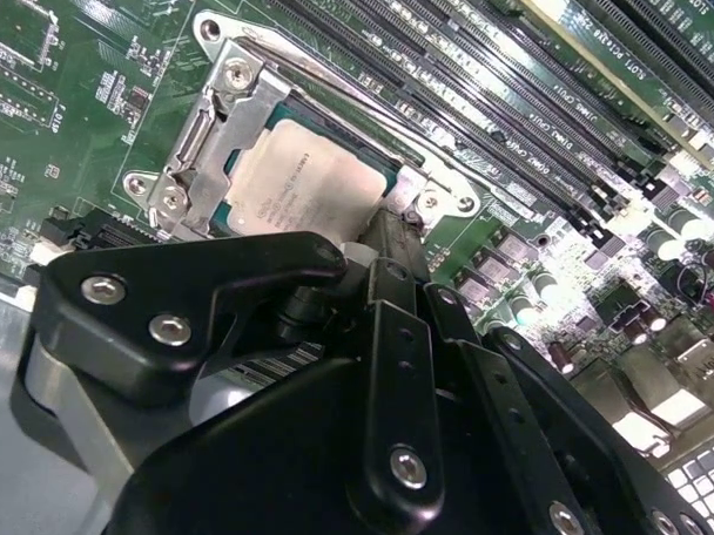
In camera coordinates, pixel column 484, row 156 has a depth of 5.9 in.
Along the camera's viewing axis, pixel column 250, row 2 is 5.0 in out.
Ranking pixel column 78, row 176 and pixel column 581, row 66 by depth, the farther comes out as pixel column 78, row 176.
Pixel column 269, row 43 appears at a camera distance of 5.2 in.
